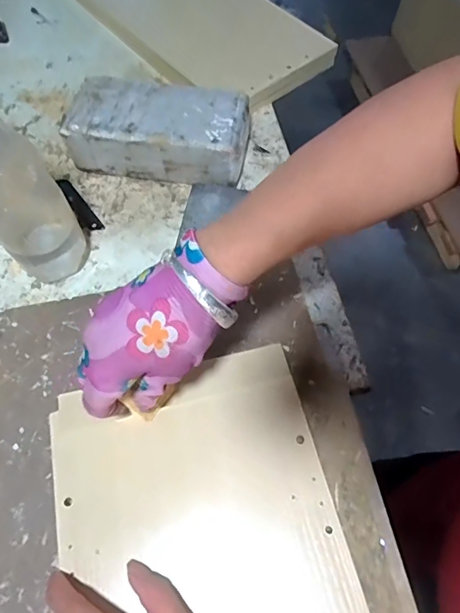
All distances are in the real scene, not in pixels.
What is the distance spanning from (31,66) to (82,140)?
276 millimetres

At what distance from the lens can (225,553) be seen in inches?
12.65

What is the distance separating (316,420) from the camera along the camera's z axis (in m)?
0.40

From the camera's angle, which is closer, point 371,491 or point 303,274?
point 371,491

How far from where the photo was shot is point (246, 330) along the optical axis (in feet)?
1.46

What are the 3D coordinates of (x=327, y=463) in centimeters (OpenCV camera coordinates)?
(8.3, 13.3, 38.5)

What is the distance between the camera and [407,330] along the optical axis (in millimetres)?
1426

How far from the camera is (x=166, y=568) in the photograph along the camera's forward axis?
12.35 inches

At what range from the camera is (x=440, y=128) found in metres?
0.29

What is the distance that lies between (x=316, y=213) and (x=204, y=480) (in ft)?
0.69

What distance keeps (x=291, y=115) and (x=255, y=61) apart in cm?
126.0

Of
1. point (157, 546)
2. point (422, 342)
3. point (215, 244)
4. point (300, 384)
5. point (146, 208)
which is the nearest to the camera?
point (215, 244)

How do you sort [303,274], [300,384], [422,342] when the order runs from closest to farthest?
[300,384] < [303,274] < [422,342]

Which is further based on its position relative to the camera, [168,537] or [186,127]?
[186,127]

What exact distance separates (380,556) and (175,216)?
396 millimetres

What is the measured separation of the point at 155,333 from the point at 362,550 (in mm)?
242

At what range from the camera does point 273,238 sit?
27.3cm

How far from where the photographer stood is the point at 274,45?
27.42 inches

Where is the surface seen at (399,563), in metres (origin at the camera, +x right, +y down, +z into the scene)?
(0.133, 0.201, 0.356)

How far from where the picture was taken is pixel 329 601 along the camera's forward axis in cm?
30.5

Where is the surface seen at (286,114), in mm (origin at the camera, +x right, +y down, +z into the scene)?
(235, -805, 1899)

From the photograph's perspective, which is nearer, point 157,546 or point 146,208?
point 157,546

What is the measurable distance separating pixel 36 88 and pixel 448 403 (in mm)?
1295
